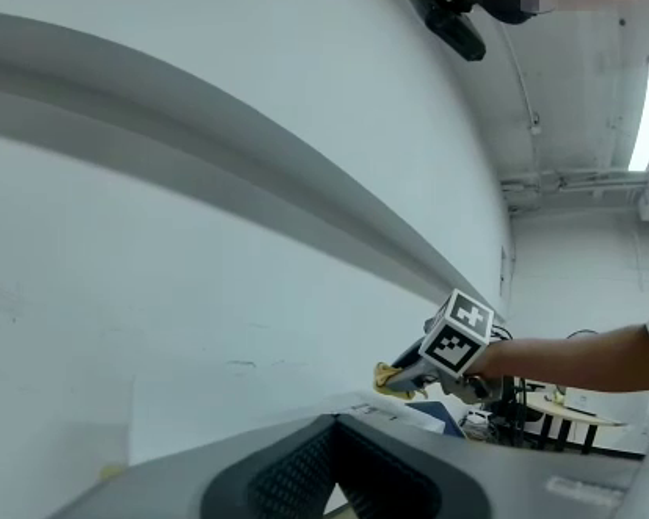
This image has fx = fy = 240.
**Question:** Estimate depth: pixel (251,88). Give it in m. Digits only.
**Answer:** 0.424

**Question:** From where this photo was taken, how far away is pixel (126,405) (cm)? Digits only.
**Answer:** 33.9

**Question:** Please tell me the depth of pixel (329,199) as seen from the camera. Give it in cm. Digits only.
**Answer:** 75.2

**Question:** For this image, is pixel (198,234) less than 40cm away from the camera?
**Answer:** No

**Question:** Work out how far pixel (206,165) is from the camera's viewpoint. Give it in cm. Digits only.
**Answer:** 52.4

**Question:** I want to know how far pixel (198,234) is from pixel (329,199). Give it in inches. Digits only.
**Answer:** 16.1

